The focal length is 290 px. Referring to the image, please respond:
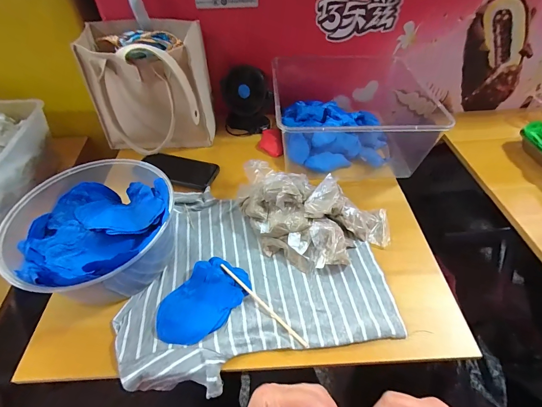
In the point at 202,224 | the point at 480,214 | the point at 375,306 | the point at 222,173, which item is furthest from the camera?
the point at 480,214

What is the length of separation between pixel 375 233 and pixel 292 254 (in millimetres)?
156

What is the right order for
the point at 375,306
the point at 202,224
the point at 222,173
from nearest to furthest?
the point at 375,306, the point at 202,224, the point at 222,173

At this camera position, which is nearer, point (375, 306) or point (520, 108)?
point (375, 306)

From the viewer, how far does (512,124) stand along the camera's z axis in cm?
80.9

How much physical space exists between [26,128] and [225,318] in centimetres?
53.3

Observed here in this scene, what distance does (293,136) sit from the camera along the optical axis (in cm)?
61.0

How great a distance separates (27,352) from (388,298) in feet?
1.633

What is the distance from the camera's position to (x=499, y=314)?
3.008ft

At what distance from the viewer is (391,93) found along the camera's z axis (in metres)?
0.769

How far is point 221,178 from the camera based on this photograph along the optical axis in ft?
1.990

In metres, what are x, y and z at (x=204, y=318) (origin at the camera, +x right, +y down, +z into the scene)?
(-0.092, 0.160, 0.405)

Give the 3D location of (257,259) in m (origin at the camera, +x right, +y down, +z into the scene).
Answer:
(-0.022, 0.090, 0.474)

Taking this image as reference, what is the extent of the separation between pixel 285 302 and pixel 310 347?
68mm

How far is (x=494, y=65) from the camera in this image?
0.746 m

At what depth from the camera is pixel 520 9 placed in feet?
2.155

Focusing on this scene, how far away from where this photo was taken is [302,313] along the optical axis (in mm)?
415

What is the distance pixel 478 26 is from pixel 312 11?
0.393 metres

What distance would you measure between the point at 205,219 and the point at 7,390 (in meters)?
0.757

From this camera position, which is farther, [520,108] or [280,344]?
[520,108]

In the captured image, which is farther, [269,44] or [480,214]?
[480,214]

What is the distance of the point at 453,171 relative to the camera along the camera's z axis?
3.576ft

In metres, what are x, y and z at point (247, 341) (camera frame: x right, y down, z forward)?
(-0.031, 0.182, 0.387)
